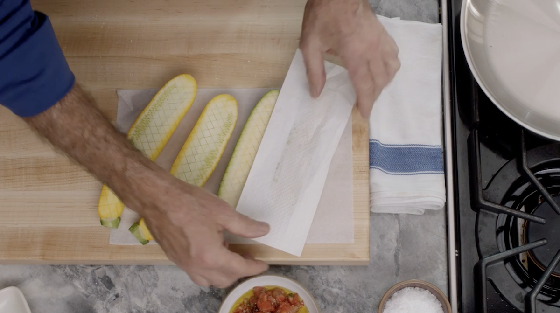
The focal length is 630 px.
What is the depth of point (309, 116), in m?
0.782
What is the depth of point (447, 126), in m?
0.792
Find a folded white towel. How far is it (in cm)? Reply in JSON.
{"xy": [409, 125], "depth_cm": 79.9}
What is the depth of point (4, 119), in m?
0.840
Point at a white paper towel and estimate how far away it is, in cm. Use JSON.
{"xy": [247, 98], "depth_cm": 81.9}
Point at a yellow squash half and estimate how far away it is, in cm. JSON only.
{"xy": [151, 134], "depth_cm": 79.6}
